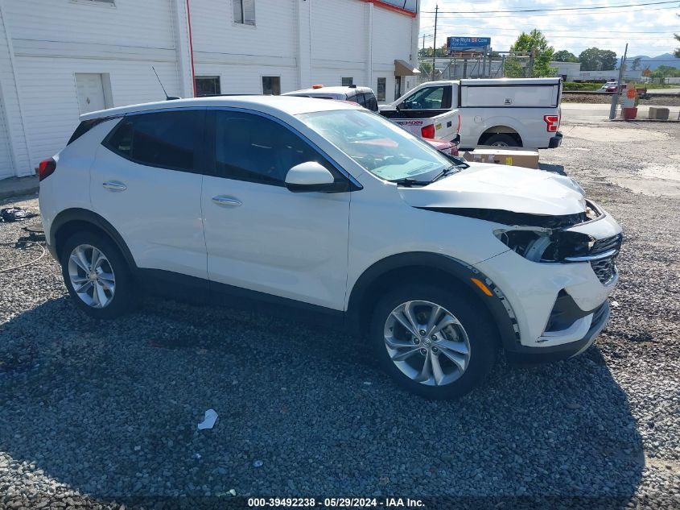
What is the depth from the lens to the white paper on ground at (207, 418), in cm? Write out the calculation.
Opposite edges: (213, 409), (200, 430)
True size parallel to the image plane ≈ 15.1 cm
Apparent size = sqrt((213 - 200)^2 + (430 - 409)^2) = 25 px
Focal length ≈ 530 px
Depth = focal length * true size / apparent size = 530 * 15.1 / 25 = 320.1 cm
